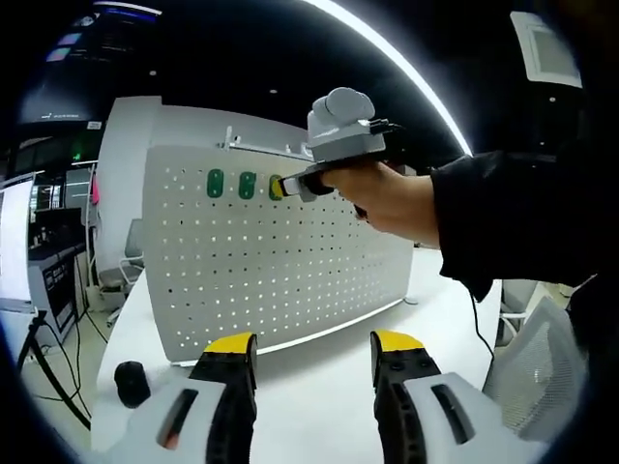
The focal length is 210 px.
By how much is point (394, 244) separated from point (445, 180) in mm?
422

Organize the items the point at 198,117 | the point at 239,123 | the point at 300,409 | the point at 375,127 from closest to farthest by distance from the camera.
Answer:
the point at 375,127 → the point at 300,409 → the point at 198,117 → the point at 239,123

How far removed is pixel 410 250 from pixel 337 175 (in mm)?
531

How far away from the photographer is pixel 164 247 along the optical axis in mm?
246

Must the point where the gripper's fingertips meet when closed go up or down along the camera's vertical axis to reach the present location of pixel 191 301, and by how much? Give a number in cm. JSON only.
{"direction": "down", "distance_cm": 5.0}

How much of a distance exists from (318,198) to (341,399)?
35.9 centimetres

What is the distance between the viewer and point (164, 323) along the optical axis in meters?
0.248

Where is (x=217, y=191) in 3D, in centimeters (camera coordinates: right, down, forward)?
(-14.3, -6.9, 28.3)

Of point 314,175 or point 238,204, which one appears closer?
point 314,175

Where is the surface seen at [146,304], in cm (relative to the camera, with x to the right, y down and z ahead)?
(-49.5, 20.3, 44.4)

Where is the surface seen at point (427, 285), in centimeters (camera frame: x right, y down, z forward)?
(50.9, 21.1, 78.1)

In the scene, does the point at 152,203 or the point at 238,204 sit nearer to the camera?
the point at 152,203

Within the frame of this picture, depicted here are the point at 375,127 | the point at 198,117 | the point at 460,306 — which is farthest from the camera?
the point at 198,117

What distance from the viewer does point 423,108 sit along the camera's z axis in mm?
2427

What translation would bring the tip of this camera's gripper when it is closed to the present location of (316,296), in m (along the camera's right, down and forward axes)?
(0.014, 0.071, 0.291)

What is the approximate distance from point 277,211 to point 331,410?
0.333 meters

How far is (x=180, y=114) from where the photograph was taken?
2043 millimetres

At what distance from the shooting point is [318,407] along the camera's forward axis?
0.735ft

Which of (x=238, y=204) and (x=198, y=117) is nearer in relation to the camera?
(x=238, y=204)

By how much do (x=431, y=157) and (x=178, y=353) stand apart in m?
5.591

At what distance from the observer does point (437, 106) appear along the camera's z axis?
1885mm

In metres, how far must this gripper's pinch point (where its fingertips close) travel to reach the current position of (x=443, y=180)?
0.168

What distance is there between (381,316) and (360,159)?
1.559 ft

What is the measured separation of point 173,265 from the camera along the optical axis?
0.838ft

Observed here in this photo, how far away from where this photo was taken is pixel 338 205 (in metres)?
0.420

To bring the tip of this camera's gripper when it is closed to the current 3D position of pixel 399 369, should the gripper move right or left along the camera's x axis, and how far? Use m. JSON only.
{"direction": "right", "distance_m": 0.036}

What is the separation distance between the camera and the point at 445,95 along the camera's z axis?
195.0 cm
